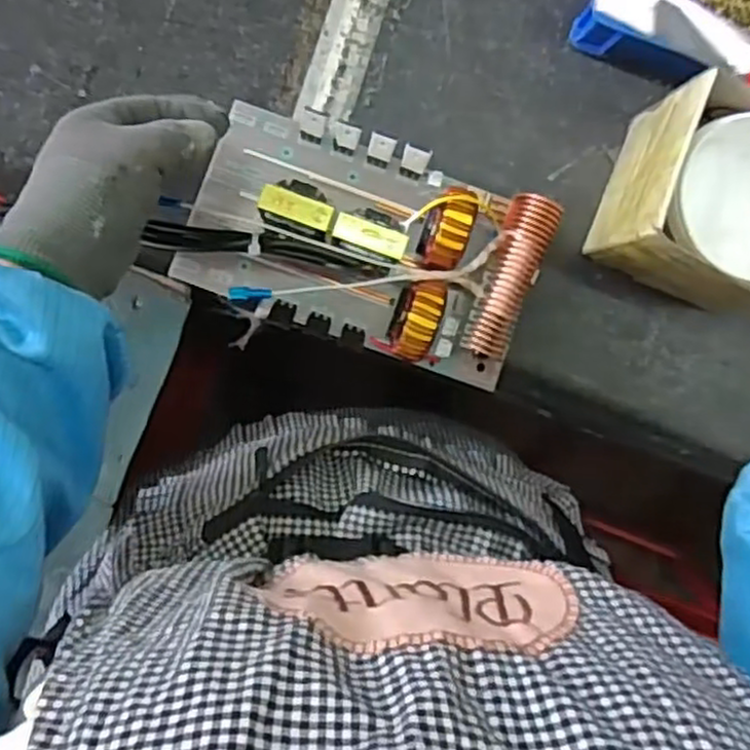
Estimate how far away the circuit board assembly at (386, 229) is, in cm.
46.7
